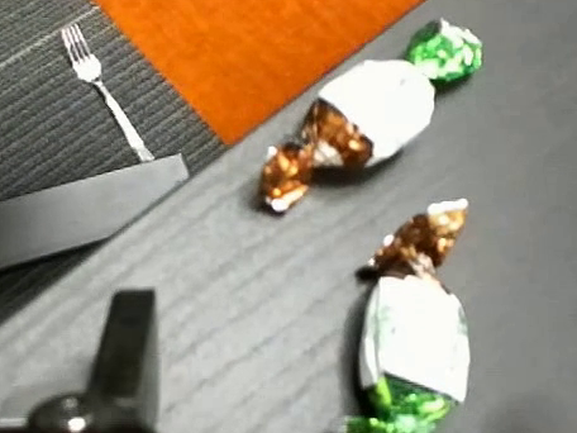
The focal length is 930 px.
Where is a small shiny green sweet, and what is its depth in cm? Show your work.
Location: (444, 48)
Endpoints: (420, 29), (471, 73)
Apparent size = sqrt((471 - 420)^2 + (73 - 29)^2) = 67 px
True size: about 1.6 cm
Depth = focal length * true size / apparent size = 930 * 1.6 / 67 = 22.2 cm
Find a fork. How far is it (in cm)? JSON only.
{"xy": [85, 61], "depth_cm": 106.8}
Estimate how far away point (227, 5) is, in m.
1.139
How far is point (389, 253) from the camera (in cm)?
19.3
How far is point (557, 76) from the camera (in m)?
0.227
